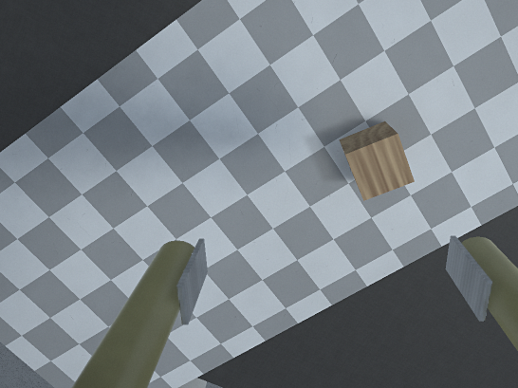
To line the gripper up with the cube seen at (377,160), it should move 36 millimeters right and 1 millimeter up.
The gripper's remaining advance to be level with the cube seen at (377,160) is 92 millimeters.
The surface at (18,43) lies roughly 224 millimeters from the fingertips.
